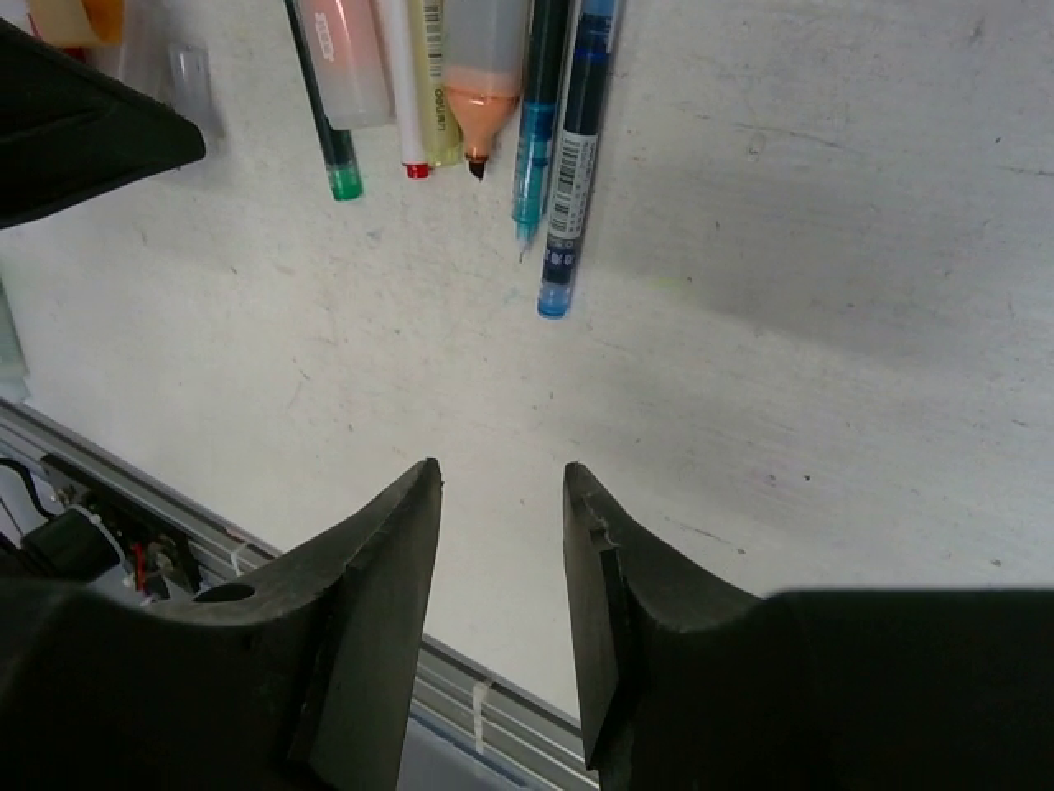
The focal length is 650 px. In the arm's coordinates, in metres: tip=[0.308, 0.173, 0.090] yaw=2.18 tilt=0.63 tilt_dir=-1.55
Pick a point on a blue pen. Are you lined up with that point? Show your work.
Blue pen: pixel (577, 149)
Where the gripper would land if lowered straight down: (635, 348)
Gap right in the picture ≈ -0.019 m
Gap up in the picture ≈ 0.060 m
Picture right, in the arm's axes = (cos(yaw), sin(yaw)) = (cos(2.18), sin(2.18)) = (-0.572, 0.820)
Picture up, in the arm's axes = (-sin(yaw), cos(yaw)) = (-0.820, -0.572)
Move = gap right * picture right + gap up * picture up = -0.019 * (-0.572, 0.820) + 0.060 * (-0.820, -0.572) = (-0.038, -0.050) m
New position = tip + move = (0.308, 0.173) + (-0.038, -0.050) = (0.270, 0.123) m
Length of the move = sqrt((-0.038)^2 + (-0.050)^2) = 0.063 m
Lined up (within 0.02 m)? 0.063 >= 0.02, so no
